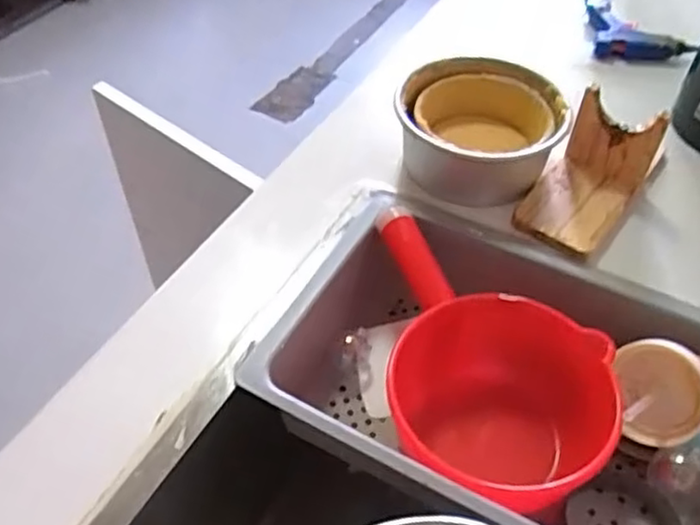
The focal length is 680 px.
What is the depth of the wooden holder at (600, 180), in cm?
63.0
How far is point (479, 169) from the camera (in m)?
0.646
